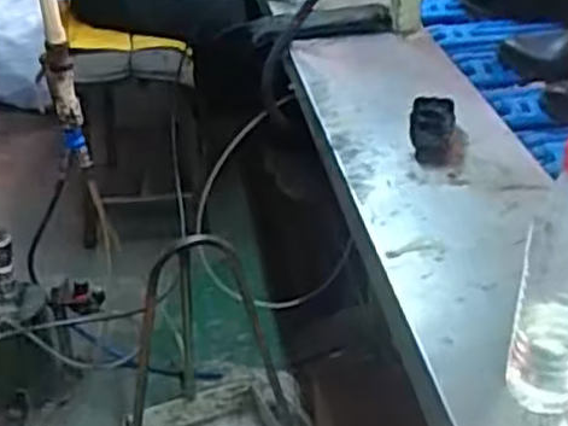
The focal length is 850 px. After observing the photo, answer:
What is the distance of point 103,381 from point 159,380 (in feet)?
0.505

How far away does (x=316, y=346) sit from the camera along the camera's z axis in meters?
2.007

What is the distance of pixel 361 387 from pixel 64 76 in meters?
1.010

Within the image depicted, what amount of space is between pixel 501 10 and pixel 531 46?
0.321m

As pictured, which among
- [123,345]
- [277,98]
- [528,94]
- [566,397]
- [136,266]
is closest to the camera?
[566,397]

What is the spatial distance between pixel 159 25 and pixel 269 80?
2.809ft

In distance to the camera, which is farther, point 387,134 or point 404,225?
point 387,134

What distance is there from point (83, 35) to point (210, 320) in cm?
81.2

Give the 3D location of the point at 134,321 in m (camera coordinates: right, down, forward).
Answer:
(-0.347, 0.252, 1.963)

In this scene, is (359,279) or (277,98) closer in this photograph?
(277,98)

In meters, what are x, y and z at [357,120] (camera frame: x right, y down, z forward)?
(0.103, -0.131, 1.189)

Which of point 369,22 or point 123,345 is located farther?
point 123,345

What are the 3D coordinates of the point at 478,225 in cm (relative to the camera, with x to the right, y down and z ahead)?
(21.6, 1.3, 94.4)

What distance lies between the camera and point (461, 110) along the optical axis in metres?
1.147

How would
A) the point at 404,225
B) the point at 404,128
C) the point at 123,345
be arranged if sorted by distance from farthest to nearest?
the point at 123,345 > the point at 404,128 > the point at 404,225

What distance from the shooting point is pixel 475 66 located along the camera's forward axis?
1449 millimetres

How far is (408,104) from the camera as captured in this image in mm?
1172

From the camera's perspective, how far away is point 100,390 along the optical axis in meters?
1.837

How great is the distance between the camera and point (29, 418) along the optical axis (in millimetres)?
1817

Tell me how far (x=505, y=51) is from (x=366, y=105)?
368mm

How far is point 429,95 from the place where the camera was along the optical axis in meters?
1.187

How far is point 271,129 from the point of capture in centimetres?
160.9

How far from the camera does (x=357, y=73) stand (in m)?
1.322
